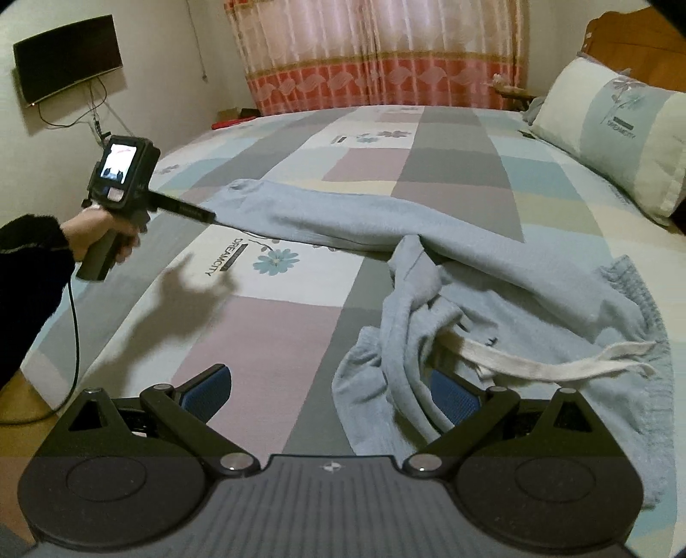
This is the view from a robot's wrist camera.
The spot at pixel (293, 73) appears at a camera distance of 209cm.
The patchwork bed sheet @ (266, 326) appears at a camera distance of 39cm.
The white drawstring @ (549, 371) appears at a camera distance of 24cm.
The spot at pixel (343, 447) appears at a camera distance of 26cm.
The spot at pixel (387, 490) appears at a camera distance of 5cm.
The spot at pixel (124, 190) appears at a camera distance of 29cm.
